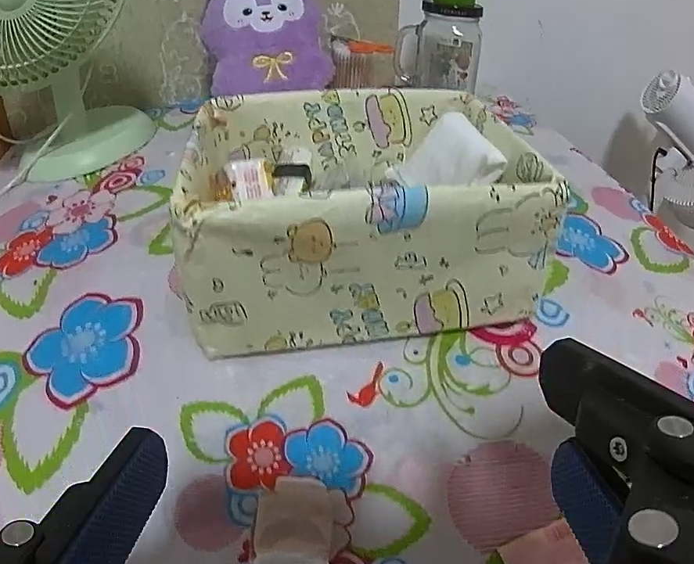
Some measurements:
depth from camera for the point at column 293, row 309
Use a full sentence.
The point at column 293, row 309 lies at roughly 23.5 cm from the camera.
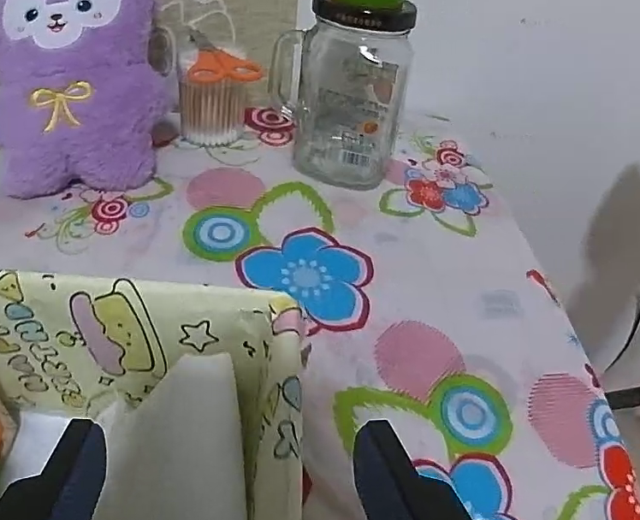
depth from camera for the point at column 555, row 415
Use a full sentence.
The point at column 555, row 415 lies at roughly 27.0 cm from the camera.
